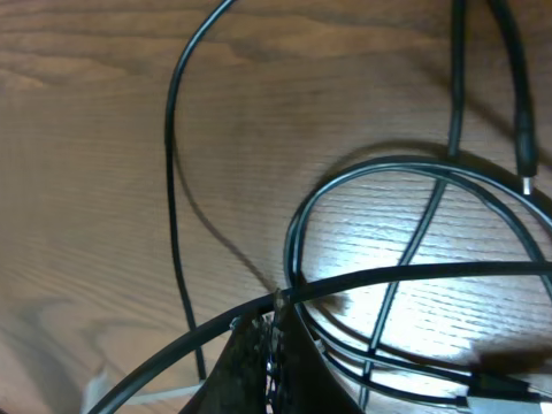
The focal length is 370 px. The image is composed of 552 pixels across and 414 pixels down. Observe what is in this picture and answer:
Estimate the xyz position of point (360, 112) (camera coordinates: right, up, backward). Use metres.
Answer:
(0.040, 0.045, -0.177)

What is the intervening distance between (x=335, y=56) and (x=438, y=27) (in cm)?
4.5

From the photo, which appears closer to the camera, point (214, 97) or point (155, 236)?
point (214, 97)

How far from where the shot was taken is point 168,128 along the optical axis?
0.23 meters

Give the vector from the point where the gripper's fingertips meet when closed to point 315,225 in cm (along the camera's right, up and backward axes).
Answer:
(2.5, 2.4, -10.7)

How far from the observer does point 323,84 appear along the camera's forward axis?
182 mm

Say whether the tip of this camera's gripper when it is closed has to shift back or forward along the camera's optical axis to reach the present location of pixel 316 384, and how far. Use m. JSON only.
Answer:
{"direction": "back", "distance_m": 0.036}

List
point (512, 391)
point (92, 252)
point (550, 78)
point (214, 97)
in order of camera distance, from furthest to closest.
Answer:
point (92, 252)
point (214, 97)
point (512, 391)
point (550, 78)

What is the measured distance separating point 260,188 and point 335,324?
0.09 meters

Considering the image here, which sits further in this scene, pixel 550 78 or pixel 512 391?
pixel 512 391

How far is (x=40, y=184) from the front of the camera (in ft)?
0.99

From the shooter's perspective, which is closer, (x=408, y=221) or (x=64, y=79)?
(x=408, y=221)

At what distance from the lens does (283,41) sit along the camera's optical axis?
0.18 metres

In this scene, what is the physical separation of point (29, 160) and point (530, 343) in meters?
0.36

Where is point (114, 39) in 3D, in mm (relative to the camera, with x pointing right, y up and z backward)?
(-103, 107, -232)

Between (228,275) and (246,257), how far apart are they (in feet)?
0.07

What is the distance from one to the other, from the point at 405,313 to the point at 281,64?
140 mm

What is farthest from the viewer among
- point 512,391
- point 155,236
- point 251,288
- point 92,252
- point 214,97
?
point 92,252

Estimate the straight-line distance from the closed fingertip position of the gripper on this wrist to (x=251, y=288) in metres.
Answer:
0.14

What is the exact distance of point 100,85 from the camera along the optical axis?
0.808ft

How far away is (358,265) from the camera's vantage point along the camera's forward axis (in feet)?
0.64

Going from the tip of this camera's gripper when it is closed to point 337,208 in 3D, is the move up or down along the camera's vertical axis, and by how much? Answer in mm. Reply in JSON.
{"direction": "up", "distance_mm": 33}

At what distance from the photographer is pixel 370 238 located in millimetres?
190

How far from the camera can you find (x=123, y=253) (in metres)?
0.28

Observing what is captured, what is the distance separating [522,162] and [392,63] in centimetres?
6.7

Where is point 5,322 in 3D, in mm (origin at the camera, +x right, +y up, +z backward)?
(-295, -126, -391)

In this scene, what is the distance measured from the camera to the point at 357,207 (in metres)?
0.19
